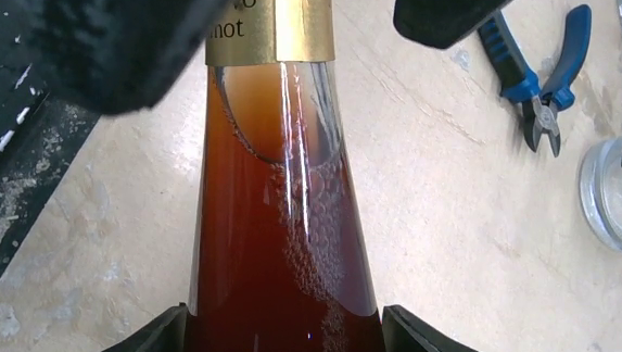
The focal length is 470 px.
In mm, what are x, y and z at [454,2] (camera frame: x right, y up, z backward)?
(27, 33, -93)

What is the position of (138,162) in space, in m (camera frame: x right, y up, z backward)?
(-0.084, 0.007, -0.227)

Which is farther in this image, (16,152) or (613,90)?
(613,90)

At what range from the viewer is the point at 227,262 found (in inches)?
4.21

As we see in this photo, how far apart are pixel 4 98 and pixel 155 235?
3.51 inches

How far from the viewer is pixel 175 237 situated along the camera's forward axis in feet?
0.745

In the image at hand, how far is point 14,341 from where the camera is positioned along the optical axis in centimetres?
18.8

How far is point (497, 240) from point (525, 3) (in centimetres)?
19.7

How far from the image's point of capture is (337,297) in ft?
0.359

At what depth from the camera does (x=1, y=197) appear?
200 mm

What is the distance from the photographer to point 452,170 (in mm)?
316

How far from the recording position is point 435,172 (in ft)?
1.018

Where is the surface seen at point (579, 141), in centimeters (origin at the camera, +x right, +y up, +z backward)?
(21.5, 2.7, -38.5)

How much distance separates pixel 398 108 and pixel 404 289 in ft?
0.374

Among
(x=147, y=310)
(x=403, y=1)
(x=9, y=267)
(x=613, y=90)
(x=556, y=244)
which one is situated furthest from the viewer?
(x=613, y=90)

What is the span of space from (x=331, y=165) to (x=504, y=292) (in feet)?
0.830

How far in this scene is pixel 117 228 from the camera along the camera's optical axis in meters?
0.216

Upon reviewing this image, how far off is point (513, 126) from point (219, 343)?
12.13 inches

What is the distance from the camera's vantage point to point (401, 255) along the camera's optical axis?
0.285 metres

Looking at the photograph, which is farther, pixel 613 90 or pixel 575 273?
pixel 613 90

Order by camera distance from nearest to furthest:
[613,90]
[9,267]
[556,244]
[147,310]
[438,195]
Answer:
[9,267]
[147,310]
[438,195]
[556,244]
[613,90]

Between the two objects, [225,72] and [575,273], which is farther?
[575,273]

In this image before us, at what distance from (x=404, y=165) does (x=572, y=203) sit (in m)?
0.160
